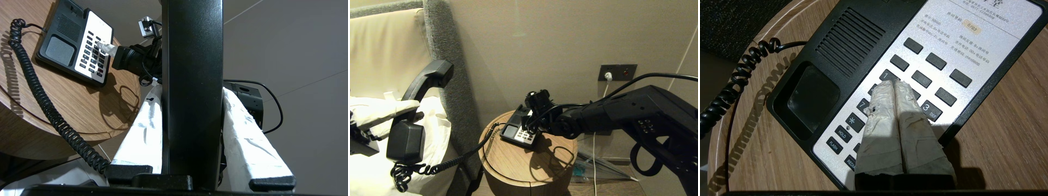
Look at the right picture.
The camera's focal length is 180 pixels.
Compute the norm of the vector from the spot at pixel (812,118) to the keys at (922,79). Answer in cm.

Close to 10.8 cm.

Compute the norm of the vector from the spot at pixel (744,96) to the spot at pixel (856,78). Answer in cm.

Close to 16.0 cm.

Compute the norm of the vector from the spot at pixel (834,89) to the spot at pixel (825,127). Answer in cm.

Close to 3.5 cm.

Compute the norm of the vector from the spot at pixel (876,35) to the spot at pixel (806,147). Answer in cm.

Close to 11.4 cm.

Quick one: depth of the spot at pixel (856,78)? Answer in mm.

Depth: 154 mm.

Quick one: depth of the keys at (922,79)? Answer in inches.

Its depth is about 5.4 in.

